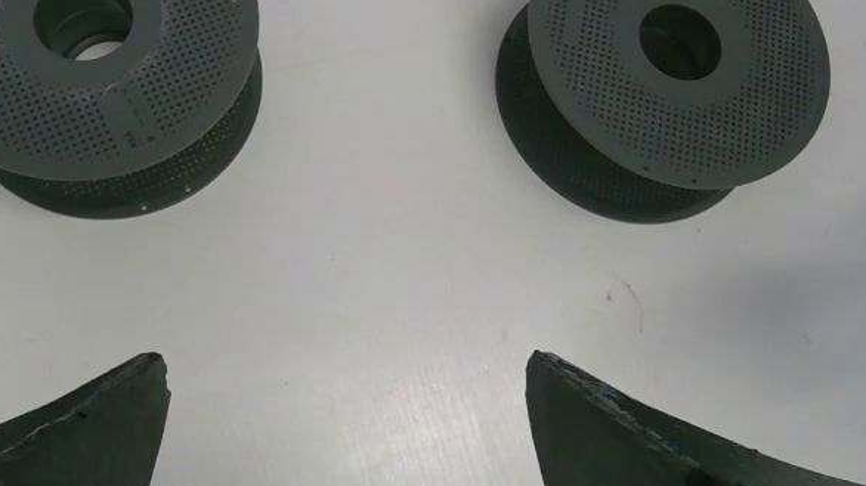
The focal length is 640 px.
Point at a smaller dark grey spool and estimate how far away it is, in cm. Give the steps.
Location: (699, 120)
Edge pixels: (497, 75), (829, 75)
Apparent span = 829 − 497 = 332 px
Real span ≈ 21.0 cm
Distance = focal length × real span / apparent span = 640 × 21.0 / 332 = 40.5 cm
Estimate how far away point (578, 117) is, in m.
0.378
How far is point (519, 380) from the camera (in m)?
0.406
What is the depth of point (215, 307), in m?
0.397
